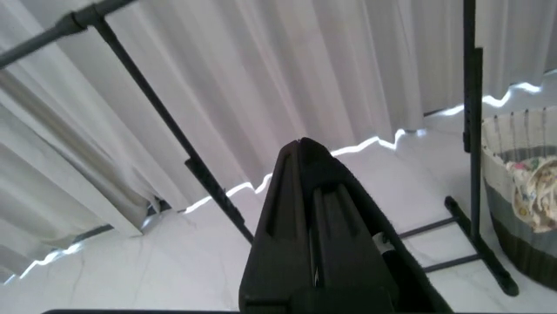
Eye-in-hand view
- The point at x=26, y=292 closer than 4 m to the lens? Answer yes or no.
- yes
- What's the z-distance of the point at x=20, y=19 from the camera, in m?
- about 1.153 m
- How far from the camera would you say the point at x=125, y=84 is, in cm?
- about 135.1 cm
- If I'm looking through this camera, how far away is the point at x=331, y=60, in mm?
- about 1350 mm
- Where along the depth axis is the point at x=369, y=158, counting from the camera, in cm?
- about 156.4 cm
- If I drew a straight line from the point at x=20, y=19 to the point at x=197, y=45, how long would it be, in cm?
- about 72.0 cm
